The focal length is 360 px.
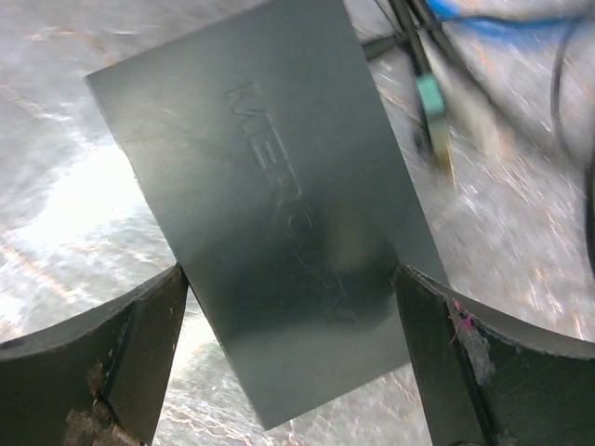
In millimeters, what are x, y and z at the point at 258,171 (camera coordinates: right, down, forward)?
(-14, -20, 139)

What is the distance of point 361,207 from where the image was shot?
0.15m

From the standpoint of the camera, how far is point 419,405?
0.19 m

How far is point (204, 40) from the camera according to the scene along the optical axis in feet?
0.44

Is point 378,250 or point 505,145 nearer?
point 378,250

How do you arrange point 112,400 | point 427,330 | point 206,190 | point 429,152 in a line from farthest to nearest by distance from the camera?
point 429,152 > point 206,190 > point 427,330 > point 112,400

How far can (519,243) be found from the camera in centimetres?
18.4

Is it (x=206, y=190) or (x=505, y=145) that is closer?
(x=206, y=190)

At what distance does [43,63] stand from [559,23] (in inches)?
9.16

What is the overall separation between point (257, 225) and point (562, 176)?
0.16 m

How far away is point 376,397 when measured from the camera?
186 mm

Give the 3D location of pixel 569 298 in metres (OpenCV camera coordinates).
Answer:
(0.146, 0.040, 0.191)

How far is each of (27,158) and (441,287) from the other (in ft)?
0.56

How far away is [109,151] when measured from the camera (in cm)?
15.6

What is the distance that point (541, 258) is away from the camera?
186 mm

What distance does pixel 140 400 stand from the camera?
10.3 centimetres

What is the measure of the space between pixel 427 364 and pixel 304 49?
12.0 cm
